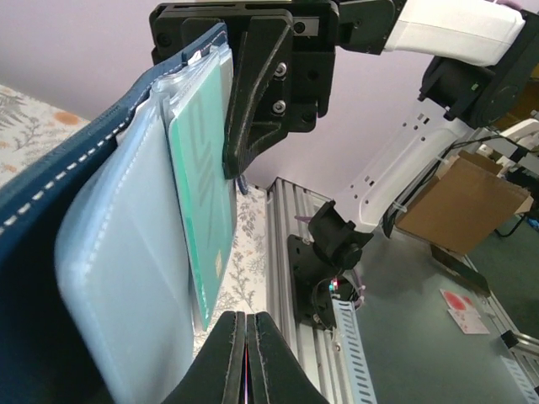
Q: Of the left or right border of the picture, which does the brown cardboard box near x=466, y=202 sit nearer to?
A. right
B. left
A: A
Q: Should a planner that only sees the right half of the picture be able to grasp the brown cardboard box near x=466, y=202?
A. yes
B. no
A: A
